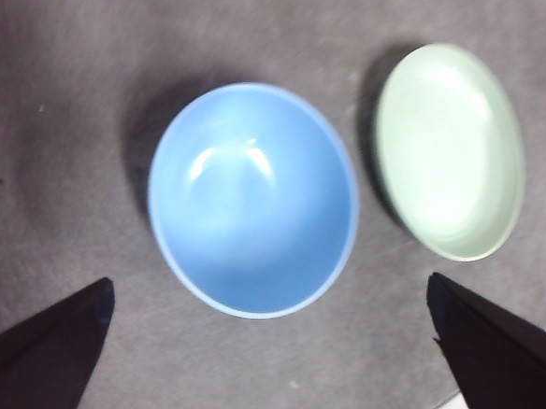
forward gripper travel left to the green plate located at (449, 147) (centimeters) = 29.4
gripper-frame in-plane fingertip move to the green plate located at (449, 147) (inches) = right by 6.7; down by 1.5
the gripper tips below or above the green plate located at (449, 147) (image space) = below
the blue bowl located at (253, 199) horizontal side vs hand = left
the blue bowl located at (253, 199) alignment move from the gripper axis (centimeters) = left by 1.4; down by 4.4
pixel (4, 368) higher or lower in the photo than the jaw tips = lower
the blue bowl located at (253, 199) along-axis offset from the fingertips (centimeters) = 17.4
